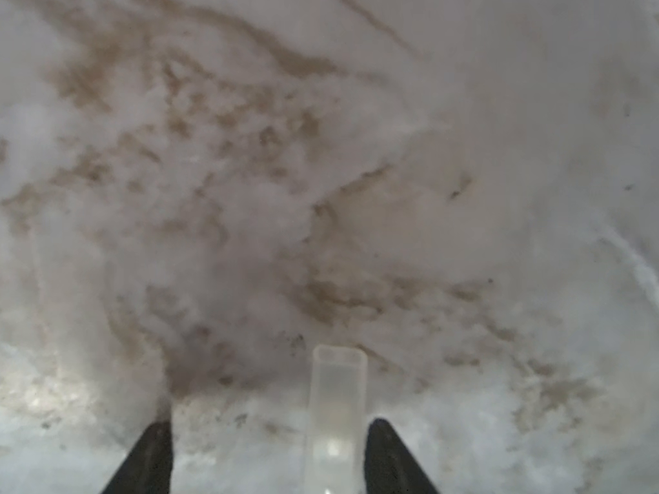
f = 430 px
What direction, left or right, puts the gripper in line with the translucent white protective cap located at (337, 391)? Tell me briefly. Easy: right.
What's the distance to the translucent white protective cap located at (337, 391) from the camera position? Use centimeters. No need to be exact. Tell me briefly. Depth: 10 cm.
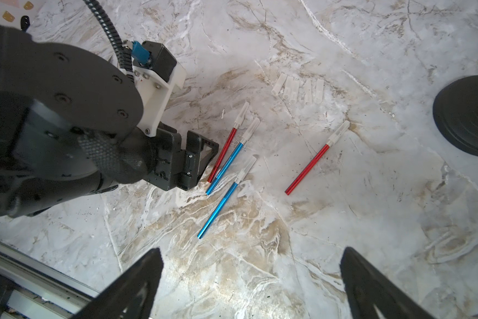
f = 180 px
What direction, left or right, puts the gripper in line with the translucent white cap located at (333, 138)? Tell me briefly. Easy: right.
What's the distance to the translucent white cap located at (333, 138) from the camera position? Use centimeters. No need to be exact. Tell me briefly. Depth: 28 cm.
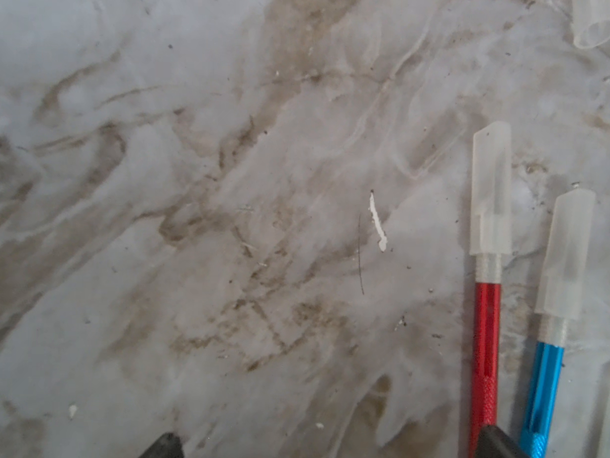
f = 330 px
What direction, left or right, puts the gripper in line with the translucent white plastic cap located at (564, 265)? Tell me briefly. Easy: right.
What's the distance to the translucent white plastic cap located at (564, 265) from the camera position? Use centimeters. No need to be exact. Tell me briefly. Depth: 11 cm.
